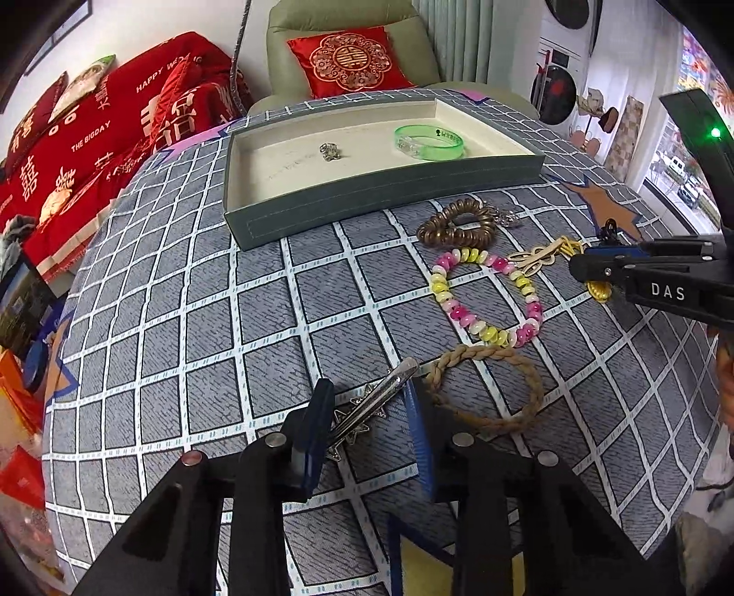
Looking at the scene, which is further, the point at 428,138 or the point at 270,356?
the point at 428,138

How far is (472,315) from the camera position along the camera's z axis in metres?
0.142

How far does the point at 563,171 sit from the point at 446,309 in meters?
0.293

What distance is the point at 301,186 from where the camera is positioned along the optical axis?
224mm

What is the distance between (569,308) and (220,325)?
0.715ft

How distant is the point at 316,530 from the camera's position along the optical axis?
93 mm

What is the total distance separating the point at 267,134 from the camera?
284mm

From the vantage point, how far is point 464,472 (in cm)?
6.6

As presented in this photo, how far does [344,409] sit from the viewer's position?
12.4cm

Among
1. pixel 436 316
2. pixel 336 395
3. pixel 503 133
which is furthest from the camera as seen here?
pixel 503 133

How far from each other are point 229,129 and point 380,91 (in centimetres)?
31.2

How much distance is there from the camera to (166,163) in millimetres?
325

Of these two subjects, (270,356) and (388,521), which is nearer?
(388,521)

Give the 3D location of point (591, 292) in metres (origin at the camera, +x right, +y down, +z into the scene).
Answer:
(0.155, -0.015, 0.154)

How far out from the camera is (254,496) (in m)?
0.054

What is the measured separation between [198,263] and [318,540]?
0.635 ft

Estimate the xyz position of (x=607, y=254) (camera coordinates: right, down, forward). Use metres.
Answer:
(0.149, -0.038, 0.129)

